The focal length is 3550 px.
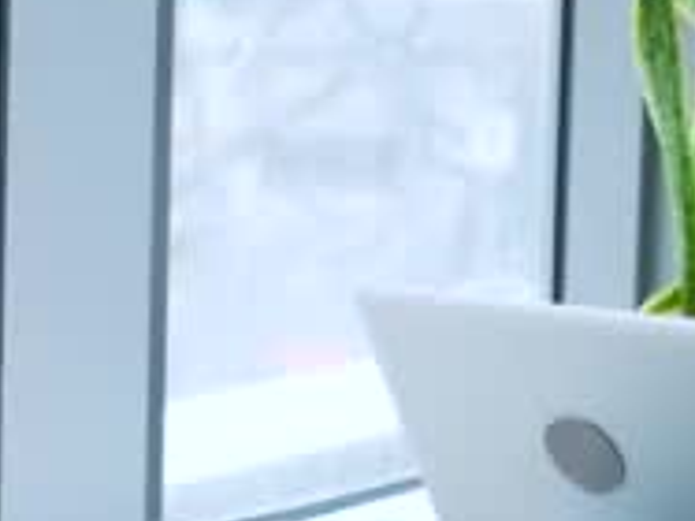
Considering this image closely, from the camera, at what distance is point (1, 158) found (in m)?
3.20

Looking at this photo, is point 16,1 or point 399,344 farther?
point 16,1

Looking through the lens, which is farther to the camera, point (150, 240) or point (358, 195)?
point (358, 195)

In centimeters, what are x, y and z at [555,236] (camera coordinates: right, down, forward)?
(25, -3, 432)

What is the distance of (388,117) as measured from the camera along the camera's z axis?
3992mm

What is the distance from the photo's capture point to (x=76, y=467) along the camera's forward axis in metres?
3.18

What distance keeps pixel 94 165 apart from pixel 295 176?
0.69 m

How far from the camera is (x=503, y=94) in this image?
4236 mm

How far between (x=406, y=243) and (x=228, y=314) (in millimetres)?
415

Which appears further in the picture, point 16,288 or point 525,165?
point 525,165

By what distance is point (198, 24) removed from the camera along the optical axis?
143 inches

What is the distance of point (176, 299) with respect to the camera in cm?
361

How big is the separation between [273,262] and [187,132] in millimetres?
217

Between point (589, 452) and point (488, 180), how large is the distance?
2.02 metres

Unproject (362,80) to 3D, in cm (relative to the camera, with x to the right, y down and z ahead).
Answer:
(2, -20, 393)

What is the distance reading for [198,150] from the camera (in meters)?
3.66

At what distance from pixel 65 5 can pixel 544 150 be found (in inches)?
49.8

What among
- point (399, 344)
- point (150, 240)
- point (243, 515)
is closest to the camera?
point (399, 344)

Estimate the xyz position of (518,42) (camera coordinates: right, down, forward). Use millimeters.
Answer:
(205, -261, 4260)

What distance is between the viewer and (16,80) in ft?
10.5

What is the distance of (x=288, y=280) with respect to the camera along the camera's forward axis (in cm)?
381

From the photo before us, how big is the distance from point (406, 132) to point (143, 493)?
98 centimetres

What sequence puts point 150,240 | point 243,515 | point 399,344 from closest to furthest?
point 399,344, point 150,240, point 243,515
